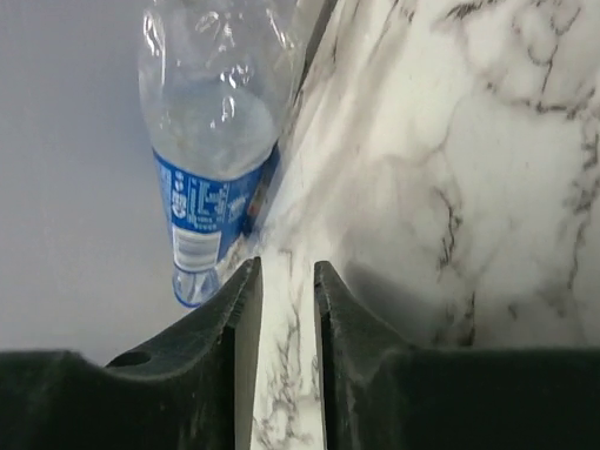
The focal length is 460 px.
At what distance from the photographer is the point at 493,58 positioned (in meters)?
0.092

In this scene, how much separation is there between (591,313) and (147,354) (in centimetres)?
7.4

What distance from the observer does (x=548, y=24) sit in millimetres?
80

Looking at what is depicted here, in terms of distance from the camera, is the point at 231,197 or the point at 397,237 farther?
the point at 231,197

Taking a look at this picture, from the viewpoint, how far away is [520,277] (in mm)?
87

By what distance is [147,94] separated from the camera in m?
0.172

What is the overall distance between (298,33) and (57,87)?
0.114m

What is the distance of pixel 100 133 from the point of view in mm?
240

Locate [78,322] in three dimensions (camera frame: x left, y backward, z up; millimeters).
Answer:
(204, -427, -90)

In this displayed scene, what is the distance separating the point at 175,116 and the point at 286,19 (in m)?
0.068

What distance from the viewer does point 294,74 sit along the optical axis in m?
0.182

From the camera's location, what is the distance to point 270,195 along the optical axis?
0.222 m

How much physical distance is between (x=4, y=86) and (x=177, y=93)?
9.6 centimetres

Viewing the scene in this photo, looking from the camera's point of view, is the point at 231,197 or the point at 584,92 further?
the point at 231,197

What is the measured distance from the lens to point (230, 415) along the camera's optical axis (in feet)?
0.295

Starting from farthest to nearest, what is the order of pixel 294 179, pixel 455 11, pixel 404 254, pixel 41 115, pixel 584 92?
pixel 41 115 → pixel 294 179 → pixel 404 254 → pixel 455 11 → pixel 584 92

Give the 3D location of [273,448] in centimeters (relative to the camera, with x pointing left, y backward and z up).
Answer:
(1.3, -22.3, -10.7)

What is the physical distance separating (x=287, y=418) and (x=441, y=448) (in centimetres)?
19.0

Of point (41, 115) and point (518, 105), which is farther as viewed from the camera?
point (41, 115)

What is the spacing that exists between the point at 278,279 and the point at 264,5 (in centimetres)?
12.0

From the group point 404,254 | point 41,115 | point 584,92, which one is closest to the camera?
point 584,92

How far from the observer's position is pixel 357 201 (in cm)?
14.5

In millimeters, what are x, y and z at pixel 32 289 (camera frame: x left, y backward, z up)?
(207, -359, -50)
